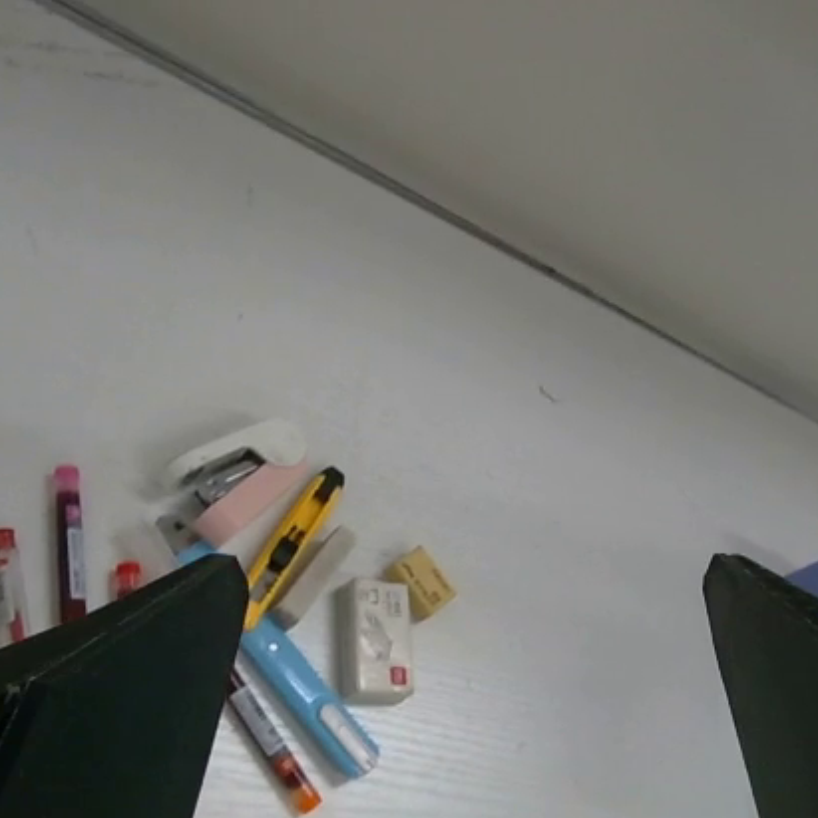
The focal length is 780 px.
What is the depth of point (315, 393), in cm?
42.4
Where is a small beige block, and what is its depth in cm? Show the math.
Position in the image: (422, 580)
Opposite edges: (398, 555), (439, 609)
Size in pixels = √((439 − 398)² + (609 − 555)²) = 68 px
Real size ≈ 3.4 cm
Distance from the camera = focal length × real size / size in pixels = 780 × 3.4 / 68 = 39.0 cm
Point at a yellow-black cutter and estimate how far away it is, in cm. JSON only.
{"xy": [295, 538], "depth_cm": 36.8}
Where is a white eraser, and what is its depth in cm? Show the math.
Position in the image: (381, 639)
Opposite edges: (373, 580), (373, 705)
Size in pixels = 705 − 580 = 125 px
Real size ≈ 5.8 cm
Distance from the camera = focal length × real size / size in pixels = 780 × 5.8 / 125 = 36.2 cm
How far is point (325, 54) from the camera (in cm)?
49.2
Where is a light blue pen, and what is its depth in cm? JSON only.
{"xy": [309, 699], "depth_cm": 33.8}
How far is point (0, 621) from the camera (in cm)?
28.8
